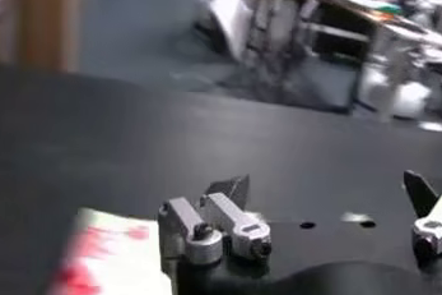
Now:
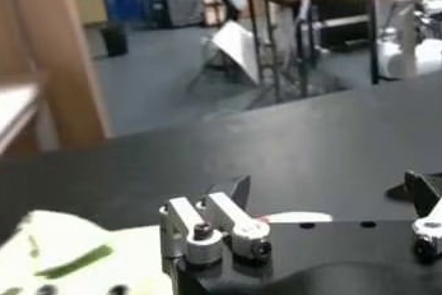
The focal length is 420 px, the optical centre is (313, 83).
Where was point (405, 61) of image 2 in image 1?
[387, 95]
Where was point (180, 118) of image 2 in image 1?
[149, 65]
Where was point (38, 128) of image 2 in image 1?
out of view
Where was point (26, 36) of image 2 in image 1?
out of view
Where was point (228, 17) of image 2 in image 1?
out of view
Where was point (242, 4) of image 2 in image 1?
out of view
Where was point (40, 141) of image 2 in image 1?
out of view
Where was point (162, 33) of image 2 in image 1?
out of view
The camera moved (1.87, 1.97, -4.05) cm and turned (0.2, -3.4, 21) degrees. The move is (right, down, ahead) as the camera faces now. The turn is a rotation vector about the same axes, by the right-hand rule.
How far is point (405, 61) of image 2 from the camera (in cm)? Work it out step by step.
In image 1: (387, 95)
Lens distortion: small
With the camera's turn undone = (387, 95) rotated by (-0.2, 3.4, -21) degrees = (412, 64)
Shift in x = 412 - 405 = 7 px, too small to triangulate
Estimated depth ≈ 194.7 cm
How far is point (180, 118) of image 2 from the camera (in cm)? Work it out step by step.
In image 1: (149, 65)
Lens distortion: small
With the camera's turn undone = (149, 65) rotated by (-0.2, 3.4, -21) degrees = (181, 121)
Shift in y = 121 - 118 = 3 px, too small to triangulate
Estimated depth ≈ 283.9 cm
